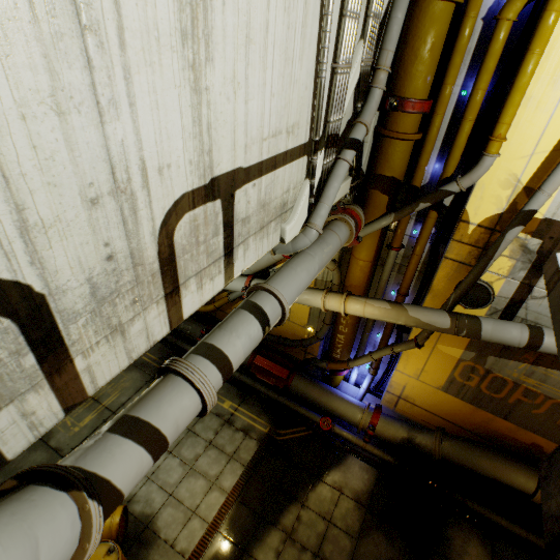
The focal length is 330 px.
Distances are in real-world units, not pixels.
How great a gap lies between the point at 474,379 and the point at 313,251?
6.53 m

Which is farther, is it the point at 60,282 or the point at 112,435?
the point at 112,435

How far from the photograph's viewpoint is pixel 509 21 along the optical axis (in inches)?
194

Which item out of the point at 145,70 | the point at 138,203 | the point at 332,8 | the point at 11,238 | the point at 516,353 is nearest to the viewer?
the point at 11,238

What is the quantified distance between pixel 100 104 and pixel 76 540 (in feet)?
8.02

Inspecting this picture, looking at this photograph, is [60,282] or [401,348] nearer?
[60,282]

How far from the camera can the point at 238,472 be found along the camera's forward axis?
30.2ft

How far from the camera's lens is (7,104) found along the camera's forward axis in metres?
1.59

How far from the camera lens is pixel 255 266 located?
31.4ft

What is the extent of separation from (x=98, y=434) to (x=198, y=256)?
164 cm

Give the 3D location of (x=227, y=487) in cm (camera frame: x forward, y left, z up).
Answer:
(892, 134, -537)

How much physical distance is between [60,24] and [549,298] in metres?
3.76

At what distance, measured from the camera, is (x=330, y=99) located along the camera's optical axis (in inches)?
173

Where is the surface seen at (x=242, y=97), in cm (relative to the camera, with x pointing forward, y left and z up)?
(297, 33, 166)

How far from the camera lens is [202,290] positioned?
3576mm

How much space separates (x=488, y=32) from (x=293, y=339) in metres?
9.30

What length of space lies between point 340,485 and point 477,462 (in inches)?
142

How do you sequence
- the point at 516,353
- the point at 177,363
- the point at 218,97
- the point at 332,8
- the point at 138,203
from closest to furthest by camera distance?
the point at 138,203 < the point at 218,97 < the point at 177,363 < the point at 332,8 < the point at 516,353

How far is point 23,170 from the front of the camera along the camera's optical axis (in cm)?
175

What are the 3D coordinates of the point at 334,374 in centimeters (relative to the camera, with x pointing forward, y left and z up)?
(1075, -180, -303)

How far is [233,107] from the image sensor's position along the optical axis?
2909 mm

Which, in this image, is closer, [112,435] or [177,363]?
[112,435]

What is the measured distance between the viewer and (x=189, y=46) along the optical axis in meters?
2.29
